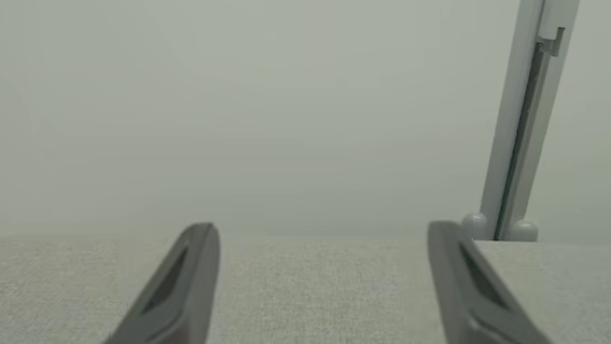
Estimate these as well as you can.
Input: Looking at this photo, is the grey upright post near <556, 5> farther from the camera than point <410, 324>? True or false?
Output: true
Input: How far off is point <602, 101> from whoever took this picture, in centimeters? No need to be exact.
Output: around 66 centimeters
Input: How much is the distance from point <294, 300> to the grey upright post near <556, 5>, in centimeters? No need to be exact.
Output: around 51 centimeters
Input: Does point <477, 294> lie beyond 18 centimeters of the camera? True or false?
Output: false
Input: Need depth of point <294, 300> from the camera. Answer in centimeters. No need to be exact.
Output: around 35 centimeters
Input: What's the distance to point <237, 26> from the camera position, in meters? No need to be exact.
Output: around 0.67 meters
